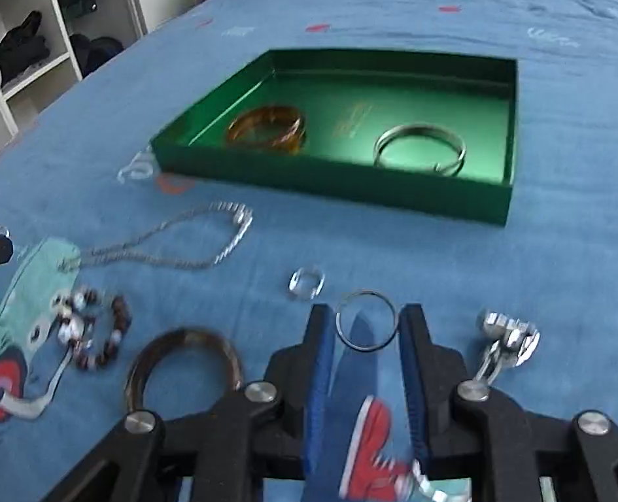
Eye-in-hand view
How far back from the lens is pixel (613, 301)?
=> 17.7 cm.
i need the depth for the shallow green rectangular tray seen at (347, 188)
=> 27.0 cm.
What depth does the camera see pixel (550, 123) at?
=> 30.3 cm.
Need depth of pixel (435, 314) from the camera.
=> 20.3 cm.
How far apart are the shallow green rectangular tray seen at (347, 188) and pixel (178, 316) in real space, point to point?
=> 14.0 cm.
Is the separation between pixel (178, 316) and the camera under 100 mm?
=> No.
